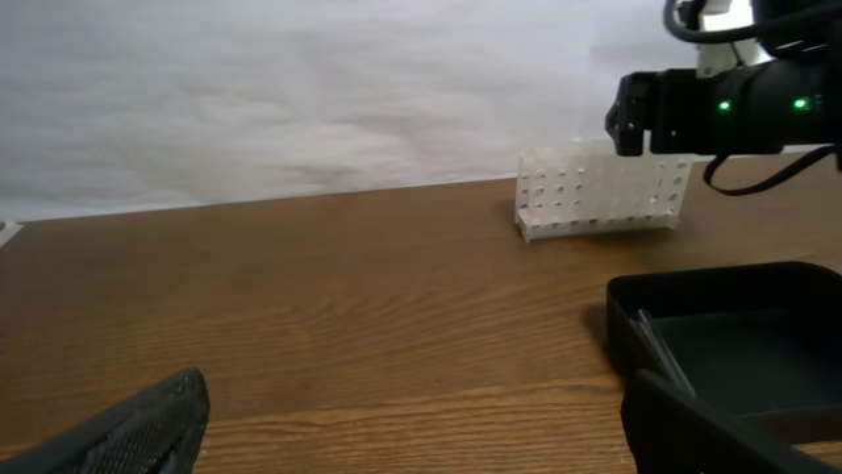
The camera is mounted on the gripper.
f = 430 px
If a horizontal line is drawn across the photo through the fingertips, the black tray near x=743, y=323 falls above it.
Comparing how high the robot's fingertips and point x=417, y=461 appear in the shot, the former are higher.
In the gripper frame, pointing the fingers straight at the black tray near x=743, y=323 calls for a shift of 0.259m to the right and 0.144m down.
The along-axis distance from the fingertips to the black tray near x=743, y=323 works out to 0.226m.
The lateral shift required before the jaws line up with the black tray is 0.259m to the right.
